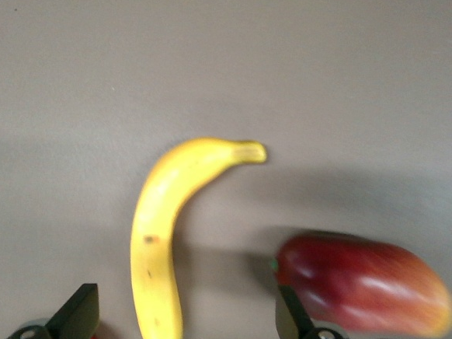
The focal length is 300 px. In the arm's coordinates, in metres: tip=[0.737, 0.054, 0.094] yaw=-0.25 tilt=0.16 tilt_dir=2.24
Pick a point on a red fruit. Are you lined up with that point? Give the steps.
Red fruit: pixel (356, 283)
Going straight down, the gripper lands at: (208, 260)
Offset right in the picture ≈ 0.102 m
Offset up in the picture ≈ -0.001 m
Picture right, in the arm's axes = (cos(yaw), sin(yaw)) = (cos(-0.25), sin(-0.25)) = (0.969, -0.247)
Picture up, in the arm's axes = (-sin(yaw), cos(yaw)) = (0.247, 0.969)
Move = offset right × picture right + offset up × picture up = 0.102 × (0.969, -0.247) + (-0.001) × (0.247, 0.969) = (0.099, -0.026) m
Goal = tip + move = (0.737, 0.054) + (0.099, -0.026) = (0.836, 0.028) m
Length of the move = √(0.099² + (-0.026)²) = 0.102 m
Lined up (within 0.02 m)? 0.102 ≥ 0.02, so no
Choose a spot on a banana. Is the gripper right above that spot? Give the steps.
Banana: pixel (193, 162)
Going straight down, the gripper lands at: (208, 260)
Offset right in the picture ≈ -0.006 m
Offset up in the picture ≈ 0.082 m
Picture right, in the arm's axes = (cos(yaw), sin(yaw)) = (cos(-0.25), sin(-0.25)) = (0.969, -0.247)
Picture up, in the arm's axes = (-sin(yaw), cos(yaw)) = (0.247, 0.969)
Move = offset right × picture right + offset up × picture up = -0.006 × (0.969, -0.247) + 0.082 × (0.247, 0.969) = (0.014, 0.081) m
Goal = tip + move = (0.737, 0.054) + (0.014, 0.081) = (0.751, 0.135) m
Length of the move = √(0.014² + 0.081²) = 0.082 m
Lined up (within 0.02 m)? 0.082 ≥ 0.02, so no
